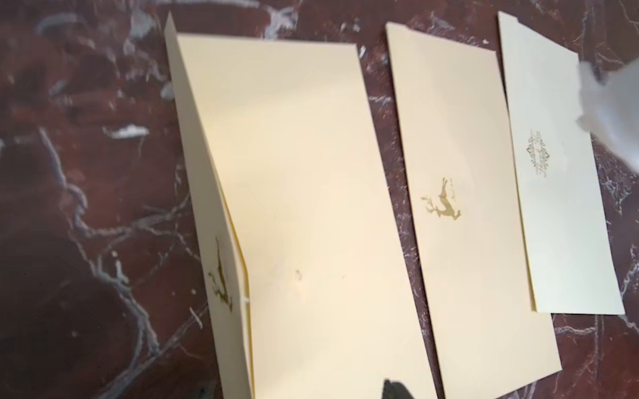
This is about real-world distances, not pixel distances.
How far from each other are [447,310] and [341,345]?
7.4 centimetres

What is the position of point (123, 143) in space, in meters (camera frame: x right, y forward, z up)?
(-0.084, 0.143, 0.022)

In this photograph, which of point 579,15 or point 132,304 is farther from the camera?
point 579,15

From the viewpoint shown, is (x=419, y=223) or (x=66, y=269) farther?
(x=419, y=223)

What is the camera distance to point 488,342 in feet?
0.72

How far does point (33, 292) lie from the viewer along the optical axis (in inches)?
4.68

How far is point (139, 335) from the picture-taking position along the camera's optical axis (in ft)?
0.43

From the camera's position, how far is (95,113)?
5.51 inches

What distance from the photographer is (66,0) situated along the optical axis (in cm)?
14.3

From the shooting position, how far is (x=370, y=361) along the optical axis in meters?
0.18

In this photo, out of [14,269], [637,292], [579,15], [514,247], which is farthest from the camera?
[579,15]

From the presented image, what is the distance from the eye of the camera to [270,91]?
18.1 cm

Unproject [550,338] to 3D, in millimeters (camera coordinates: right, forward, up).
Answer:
(155, 248, -88)

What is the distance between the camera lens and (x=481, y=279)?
226mm

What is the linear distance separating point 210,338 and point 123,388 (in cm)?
3.5

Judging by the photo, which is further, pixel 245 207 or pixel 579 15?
pixel 579 15

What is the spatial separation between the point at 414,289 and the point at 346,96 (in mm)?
110

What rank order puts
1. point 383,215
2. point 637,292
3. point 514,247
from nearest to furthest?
point 383,215 < point 514,247 < point 637,292

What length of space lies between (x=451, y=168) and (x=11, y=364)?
237 mm

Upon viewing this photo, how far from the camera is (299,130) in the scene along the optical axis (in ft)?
0.61

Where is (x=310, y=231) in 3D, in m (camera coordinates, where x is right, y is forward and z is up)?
(-0.005, 0.177, -0.015)

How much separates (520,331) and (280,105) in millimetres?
201

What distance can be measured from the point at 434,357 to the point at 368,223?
7.9cm
